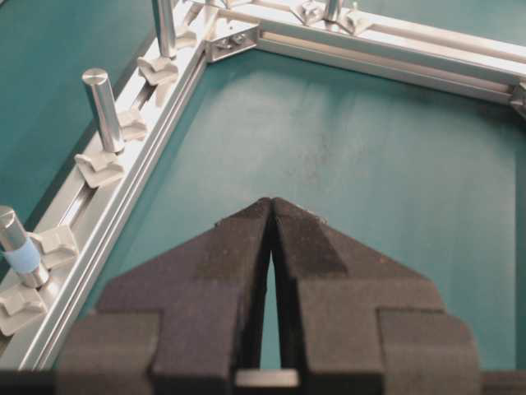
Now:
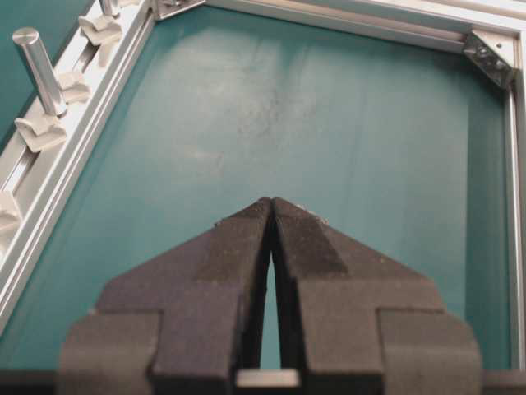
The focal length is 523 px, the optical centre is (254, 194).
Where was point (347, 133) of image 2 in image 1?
[394, 179]
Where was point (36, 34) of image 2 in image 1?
[105, 75]
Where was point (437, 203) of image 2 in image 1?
[486, 254]
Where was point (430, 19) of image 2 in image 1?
[477, 70]
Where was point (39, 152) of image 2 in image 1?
[97, 188]
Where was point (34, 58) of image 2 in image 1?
[100, 98]
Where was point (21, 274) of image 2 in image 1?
[74, 307]
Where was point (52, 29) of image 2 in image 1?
[107, 67]
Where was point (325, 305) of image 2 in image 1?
on the gripper
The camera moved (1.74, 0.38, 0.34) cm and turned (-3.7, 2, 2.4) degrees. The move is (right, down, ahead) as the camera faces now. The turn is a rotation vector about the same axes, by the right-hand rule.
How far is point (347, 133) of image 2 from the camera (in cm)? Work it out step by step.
In image 1: (394, 179)
Lens distortion: small
Corrected for the turn = (394, 179) rotated by (3.7, -2, -2.4) degrees = (374, 140)
Shift in x = 374 − 347 = 27 px
Pixels from centre = 374 − 254 = 120 px
Depth = (focal length × move right − pixels from centre × move ahead) / shift = (523 × 1.74 − 120 × 0.34) / 27 = (910.02 − 40.8) / 27 = 869.22 / 27 = 32.2 cm
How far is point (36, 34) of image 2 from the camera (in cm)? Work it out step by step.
In image 1: (105, 75)
Lens distortion: small
Corrected for the turn = (105, 75) rotated by (3.7, -2, -2.4) degrees = (77, 44)
Shift in x = 77 − 36 = 41 px
Pixels from centre = 77 − 254 = -177 px
Depth = (focal length × move right − pixels from centre × move ahead) / shift = (523 × 1.74 − (-177) × 0.34) / 41 = (910.02 − (-60.18)) / 41 = 970.2 / 41 = 23.7 cm
